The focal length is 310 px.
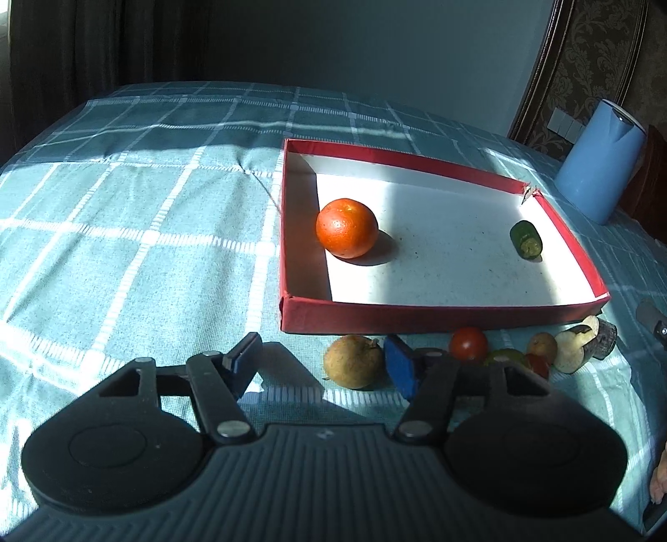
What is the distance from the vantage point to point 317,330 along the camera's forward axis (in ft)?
0.570

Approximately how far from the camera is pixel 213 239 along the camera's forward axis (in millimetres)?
210

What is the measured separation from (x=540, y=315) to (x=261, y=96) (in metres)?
0.488

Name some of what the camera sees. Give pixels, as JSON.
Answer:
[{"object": "red box", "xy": [292, 234]}]

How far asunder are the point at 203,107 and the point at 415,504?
0.487 metres

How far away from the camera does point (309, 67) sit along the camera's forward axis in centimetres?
98.6

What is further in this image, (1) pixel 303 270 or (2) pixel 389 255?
(2) pixel 389 255

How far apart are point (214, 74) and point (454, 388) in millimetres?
1355

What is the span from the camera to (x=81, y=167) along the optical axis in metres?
0.247

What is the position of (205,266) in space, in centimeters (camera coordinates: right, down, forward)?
(-7.9, 0.1, 19.3)

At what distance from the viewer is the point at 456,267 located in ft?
0.786

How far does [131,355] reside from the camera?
5.53 inches

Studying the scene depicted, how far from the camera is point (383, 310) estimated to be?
0.159 m

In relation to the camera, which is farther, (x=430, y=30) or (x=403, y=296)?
(x=430, y=30)

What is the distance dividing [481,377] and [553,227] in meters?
0.321

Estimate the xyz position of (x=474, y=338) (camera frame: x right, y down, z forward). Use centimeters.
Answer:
(8.8, 4.4, 16.6)

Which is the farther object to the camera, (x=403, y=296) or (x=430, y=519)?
(x=403, y=296)

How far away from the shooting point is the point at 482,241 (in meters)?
0.276
